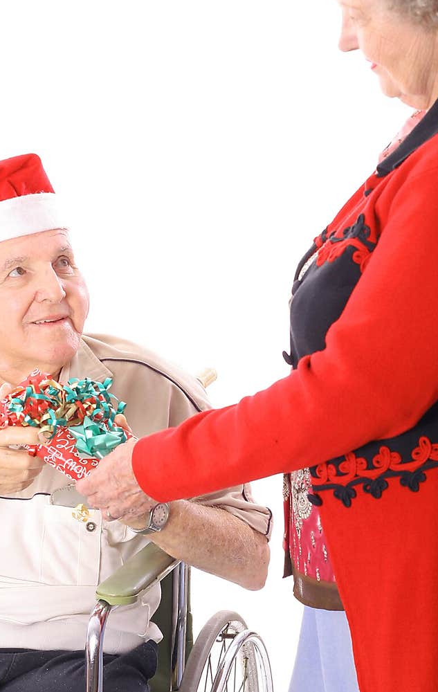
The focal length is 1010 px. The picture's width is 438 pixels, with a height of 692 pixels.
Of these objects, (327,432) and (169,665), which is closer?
(327,432)

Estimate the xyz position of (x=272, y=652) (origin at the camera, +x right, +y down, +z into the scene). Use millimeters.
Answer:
(176, 1013, 3334)

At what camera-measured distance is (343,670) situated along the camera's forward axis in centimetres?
146

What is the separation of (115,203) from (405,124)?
7.66 feet

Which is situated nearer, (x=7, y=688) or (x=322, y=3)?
(x=7, y=688)

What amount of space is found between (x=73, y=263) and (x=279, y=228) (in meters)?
1.88

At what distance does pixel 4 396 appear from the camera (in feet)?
5.56

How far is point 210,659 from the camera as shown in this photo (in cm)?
189

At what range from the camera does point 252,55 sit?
146 inches

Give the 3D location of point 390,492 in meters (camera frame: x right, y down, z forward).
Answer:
(0.22, 0.19, 1.31)

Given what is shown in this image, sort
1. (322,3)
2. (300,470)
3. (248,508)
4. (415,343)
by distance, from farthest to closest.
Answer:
1. (322,3)
2. (248,508)
3. (300,470)
4. (415,343)

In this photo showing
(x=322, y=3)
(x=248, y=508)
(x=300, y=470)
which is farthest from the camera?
(x=322, y=3)

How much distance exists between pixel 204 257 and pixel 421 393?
8.66 ft

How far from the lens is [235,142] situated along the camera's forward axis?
12.3 ft

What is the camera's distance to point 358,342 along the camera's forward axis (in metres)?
1.22

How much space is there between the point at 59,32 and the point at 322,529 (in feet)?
8.91

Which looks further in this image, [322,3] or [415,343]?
[322,3]

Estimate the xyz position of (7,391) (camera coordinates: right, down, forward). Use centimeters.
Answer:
(-36, 8, 170)

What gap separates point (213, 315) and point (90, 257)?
51 cm

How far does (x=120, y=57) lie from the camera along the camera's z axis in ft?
12.1

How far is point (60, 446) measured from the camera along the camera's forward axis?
165cm

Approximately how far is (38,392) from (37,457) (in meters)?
0.12

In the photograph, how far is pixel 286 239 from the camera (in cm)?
380
